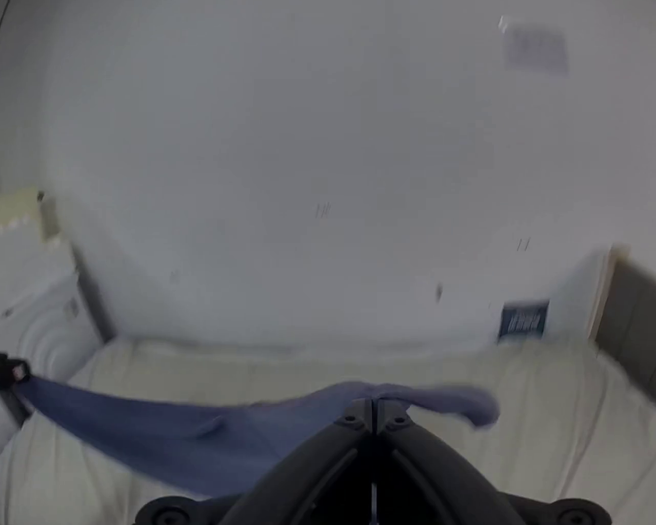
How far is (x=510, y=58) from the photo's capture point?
1.916 ft

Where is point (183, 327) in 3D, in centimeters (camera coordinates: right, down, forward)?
(-61.8, 26.4, 112.9)

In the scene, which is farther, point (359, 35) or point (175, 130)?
point (175, 130)

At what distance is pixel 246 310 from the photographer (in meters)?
1.027

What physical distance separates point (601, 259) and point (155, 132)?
5.273ft

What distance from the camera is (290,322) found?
100.4 cm

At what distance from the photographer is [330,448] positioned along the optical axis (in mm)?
73

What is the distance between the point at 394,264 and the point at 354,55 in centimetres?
63.0

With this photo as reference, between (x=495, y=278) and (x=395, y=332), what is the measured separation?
37.9 centimetres

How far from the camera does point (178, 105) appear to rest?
0.832 m

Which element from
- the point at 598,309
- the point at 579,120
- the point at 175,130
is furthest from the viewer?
the point at 175,130

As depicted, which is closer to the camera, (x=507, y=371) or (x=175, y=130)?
(x=507, y=371)

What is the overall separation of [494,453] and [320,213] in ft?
2.511

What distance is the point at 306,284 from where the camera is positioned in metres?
0.942

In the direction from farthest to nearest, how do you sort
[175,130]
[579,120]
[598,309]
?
[175,130] → [598,309] → [579,120]

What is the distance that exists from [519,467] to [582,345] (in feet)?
1.660

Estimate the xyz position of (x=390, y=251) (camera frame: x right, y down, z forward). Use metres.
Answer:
(0.183, -0.034, 0.851)

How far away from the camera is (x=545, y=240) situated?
0.732 metres

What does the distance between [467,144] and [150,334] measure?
4.833 ft

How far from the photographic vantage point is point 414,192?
781mm

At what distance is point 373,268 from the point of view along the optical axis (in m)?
0.879

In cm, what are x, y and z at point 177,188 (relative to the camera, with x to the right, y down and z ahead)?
(-53.1, -25.6, 92.9)
